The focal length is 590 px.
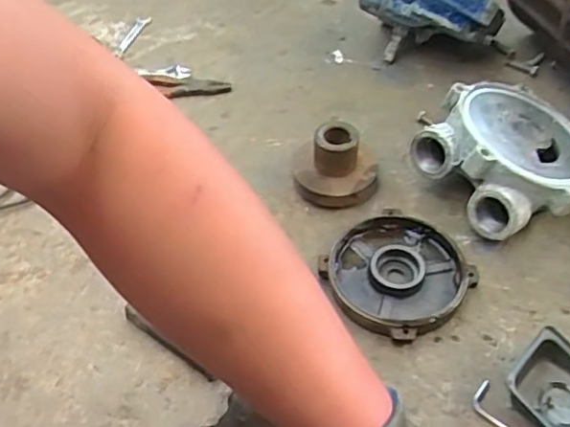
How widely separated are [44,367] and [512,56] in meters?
0.827

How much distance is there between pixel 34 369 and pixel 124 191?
1.426 feet

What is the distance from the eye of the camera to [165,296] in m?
0.296

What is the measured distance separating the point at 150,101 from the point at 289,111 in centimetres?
61.7

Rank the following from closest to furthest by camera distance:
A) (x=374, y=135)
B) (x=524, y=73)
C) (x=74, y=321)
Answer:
(x=74, y=321) < (x=374, y=135) < (x=524, y=73)

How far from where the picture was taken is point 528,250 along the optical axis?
28.20 inches

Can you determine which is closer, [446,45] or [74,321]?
[74,321]

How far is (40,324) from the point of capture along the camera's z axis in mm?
668

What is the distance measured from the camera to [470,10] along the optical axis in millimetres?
865

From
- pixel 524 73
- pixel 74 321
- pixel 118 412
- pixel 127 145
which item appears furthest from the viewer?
pixel 524 73

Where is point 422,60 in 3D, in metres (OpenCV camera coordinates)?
(0.230, -0.255, 0.991)

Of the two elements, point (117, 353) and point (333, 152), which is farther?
point (333, 152)

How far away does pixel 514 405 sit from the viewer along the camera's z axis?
0.586 meters

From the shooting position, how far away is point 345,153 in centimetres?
72.7

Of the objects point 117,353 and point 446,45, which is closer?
point 117,353

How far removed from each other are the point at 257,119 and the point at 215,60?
0.635ft

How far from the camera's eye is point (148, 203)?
0.911ft

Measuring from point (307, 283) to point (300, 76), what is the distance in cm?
69.9

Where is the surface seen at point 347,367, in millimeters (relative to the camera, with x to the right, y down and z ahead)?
(32, 80, 308)

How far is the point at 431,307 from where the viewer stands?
67.5 centimetres

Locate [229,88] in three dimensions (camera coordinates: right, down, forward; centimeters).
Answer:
(-8.8, -19.8, 94.2)

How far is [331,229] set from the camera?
2.398ft
